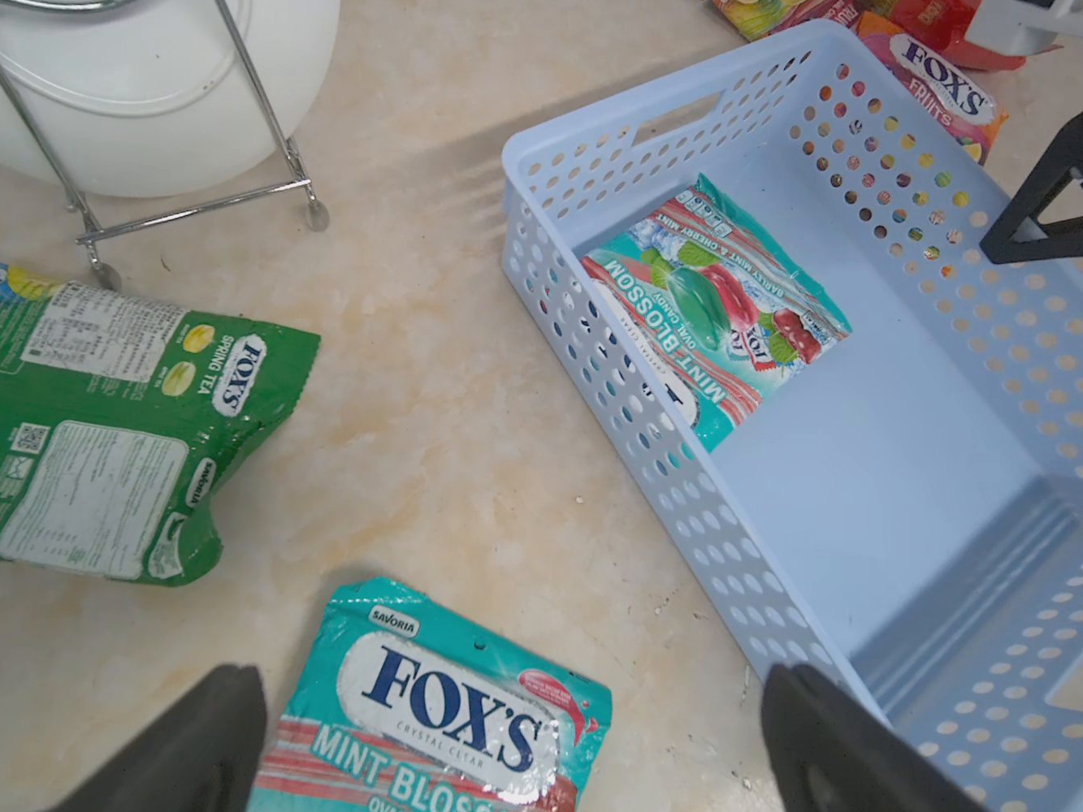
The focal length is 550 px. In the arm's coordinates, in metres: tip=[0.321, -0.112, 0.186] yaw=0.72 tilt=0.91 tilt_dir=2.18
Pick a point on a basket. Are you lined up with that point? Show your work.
Basket: pixel (968, 526)
Where the gripper would land if lowered straight down: (445, 655)
Error right in the picture ≈ 0.295 m
Error up in the picture ≈ 0.060 m
Picture right, in the arm's axes = (cos(yaw), sin(yaw)) = (cos(0.72), sin(0.72)) = (0.752, 0.659)
Picture up, in the arm's axes = (-sin(yaw), cos(yaw)) = (-0.659, 0.752)
Move = error right * picture right + error up * picture up = 0.295 * (0.752, 0.659) + 0.060 * (-0.659, 0.752) = (0.182, 0.240) m
New position = tip + move = (0.321, -0.112) + (0.182, 0.240) = (0.503, 0.128) m
Length of the move = sqrt(0.182^2 + 0.240^2) = 0.301 m
Lined up (within 0.02 m)? 0.301 >= 0.02, so no
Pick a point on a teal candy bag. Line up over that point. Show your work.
Teal candy bag: pixel (438, 729)
Where the gripper would land if lowered straight down: (445, 655)
Error right in the picture ≈ -0.003 m
Error up in the picture ≈ -0.026 m
Picture right, in the arm's axes = (cos(yaw), sin(yaw)) = (cos(0.72), sin(0.72)) = (0.752, 0.659)
Picture up, in the arm's axes = (-sin(yaw), cos(yaw)) = (-0.659, 0.752)
Move = error right * picture right + error up * picture up = -0.003 * (0.752, 0.659) + (-0.026) * (-0.659, 0.752) = (0.015, -0.022) m
New position = tip + move = (0.321, -0.112) + (0.015, -0.022) = (0.336, -0.134) m
Length of the move = sqrt(0.015^2 + (-0.022)^2) = 0.027 m
Lined up to begin with (within 0.02 m)? 0.027 >= 0.02, so no
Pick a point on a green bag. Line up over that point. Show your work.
Green bag: pixel (53, 417)
Where the gripper would land if lowered straight down: (445, 655)
Error right in the picture ≈ -0.180 m
Error up in the picture ≈ 0.090 m
Picture right, in the arm's axes = (cos(yaw), sin(yaw)) = (cos(0.72), sin(0.72)) = (0.752, 0.659)
Picture up, in the arm's axes = (-sin(yaw), cos(yaw)) = (-0.659, 0.752)
Move = error right * picture right + error up * picture up = -0.180 * (0.752, 0.659) + 0.090 * (-0.659, 0.752) = (-0.195, -0.051) m
New position = tip + move = (0.321, -0.112) + (-0.195, -0.051) = (0.126, -0.163) m
Length of the move = sqrt((-0.195)^2 + (-0.051)^2) = 0.202 m
Lined up to begin with (within 0.02 m)? 0.202 >= 0.02, so no
